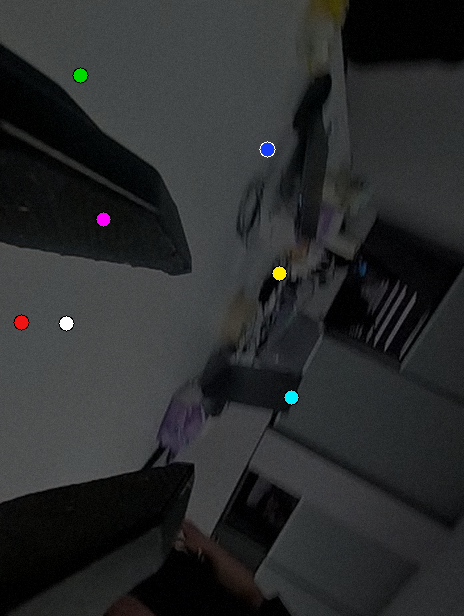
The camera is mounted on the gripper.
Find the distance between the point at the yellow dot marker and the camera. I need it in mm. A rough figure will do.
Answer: 1257 mm
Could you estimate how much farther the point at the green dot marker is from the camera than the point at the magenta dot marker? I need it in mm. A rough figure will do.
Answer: 183 mm
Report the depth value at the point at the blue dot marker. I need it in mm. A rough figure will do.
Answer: 670 mm
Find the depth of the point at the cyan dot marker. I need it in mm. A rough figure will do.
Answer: 1020 mm
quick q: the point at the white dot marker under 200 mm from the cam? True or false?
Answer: False
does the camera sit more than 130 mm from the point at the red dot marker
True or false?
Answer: True
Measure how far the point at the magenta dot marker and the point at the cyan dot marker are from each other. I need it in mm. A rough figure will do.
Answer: 995 mm
